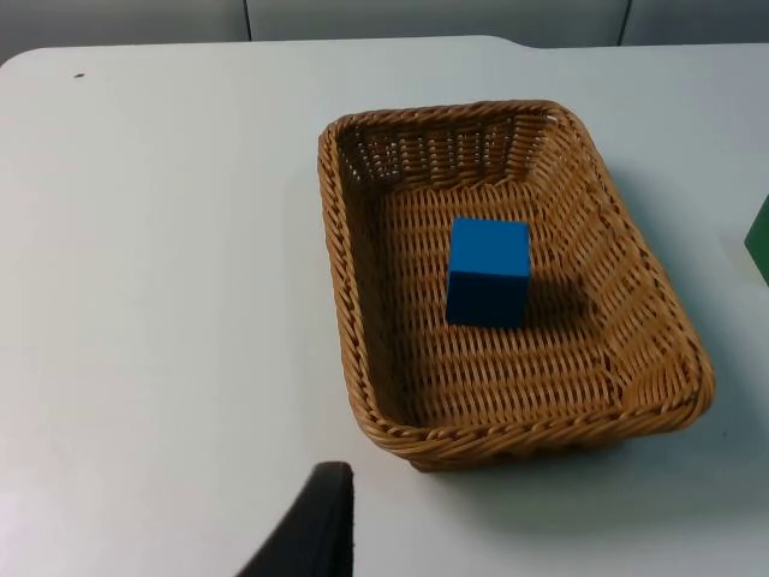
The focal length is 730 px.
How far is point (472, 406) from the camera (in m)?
0.457
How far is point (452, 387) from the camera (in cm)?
46.6
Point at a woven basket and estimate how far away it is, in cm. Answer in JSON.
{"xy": [604, 366], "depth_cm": 47.5}
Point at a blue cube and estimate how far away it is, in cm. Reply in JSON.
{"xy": [489, 249], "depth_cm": 47.2}
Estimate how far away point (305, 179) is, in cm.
62.2
